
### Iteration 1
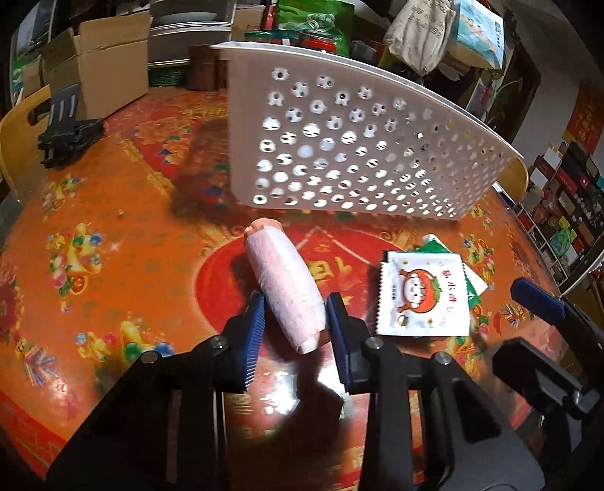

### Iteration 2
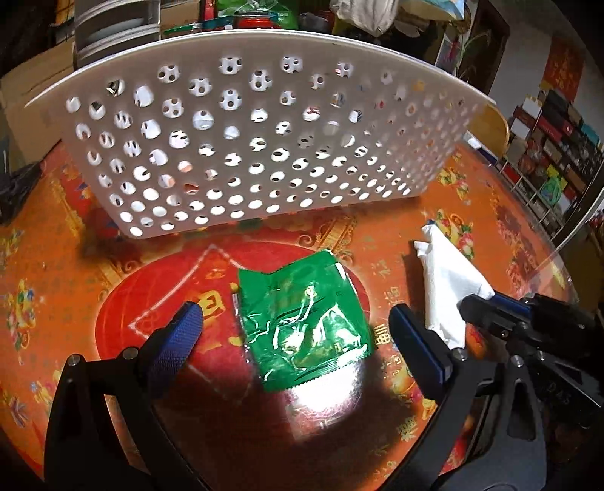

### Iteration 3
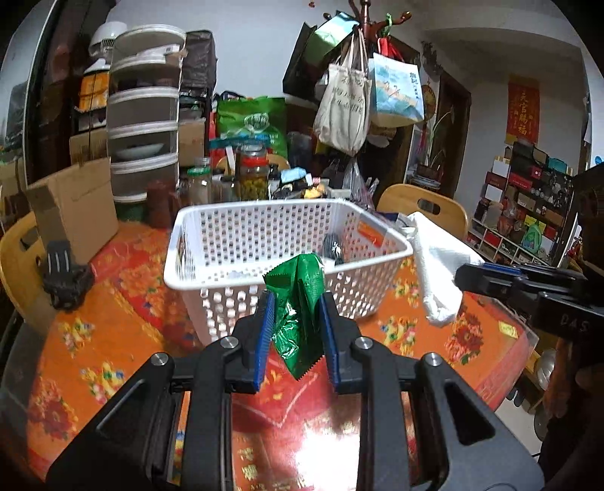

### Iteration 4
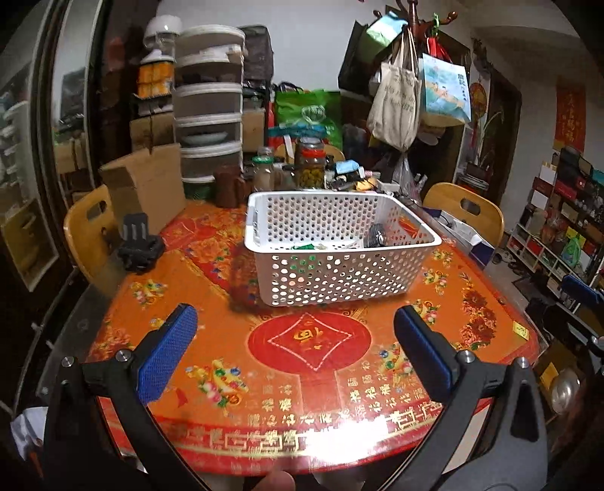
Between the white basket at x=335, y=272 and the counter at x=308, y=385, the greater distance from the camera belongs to the white basket.
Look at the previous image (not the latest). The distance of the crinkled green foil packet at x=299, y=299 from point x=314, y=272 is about 0.7 in.
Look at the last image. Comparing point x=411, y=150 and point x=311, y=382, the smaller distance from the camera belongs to point x=311, y=382.
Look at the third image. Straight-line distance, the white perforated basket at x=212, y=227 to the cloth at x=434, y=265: 13.3 in.
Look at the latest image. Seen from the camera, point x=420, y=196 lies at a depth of 42.4 in.
